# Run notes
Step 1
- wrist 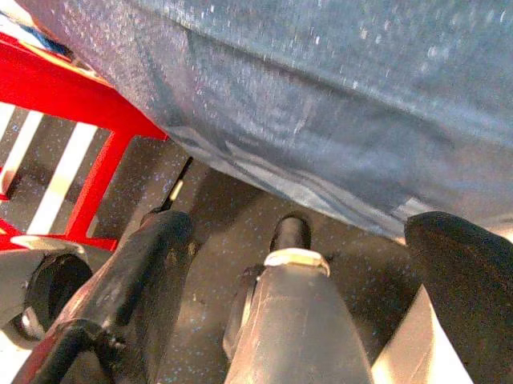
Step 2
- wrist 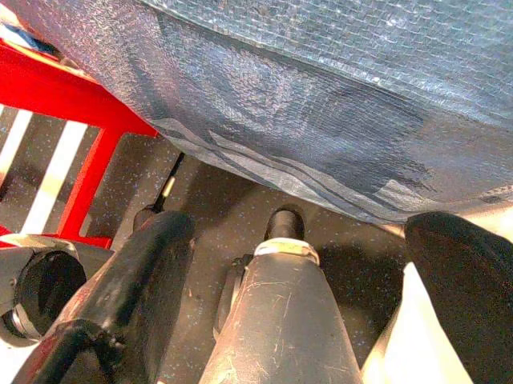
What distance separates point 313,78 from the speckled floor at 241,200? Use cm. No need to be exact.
51 cm
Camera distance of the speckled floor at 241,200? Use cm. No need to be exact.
63 cm
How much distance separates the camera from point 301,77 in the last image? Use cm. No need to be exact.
13 cm
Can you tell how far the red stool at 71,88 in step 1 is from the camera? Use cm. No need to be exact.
44 cm
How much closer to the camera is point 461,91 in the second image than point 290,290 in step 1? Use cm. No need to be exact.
11 cm
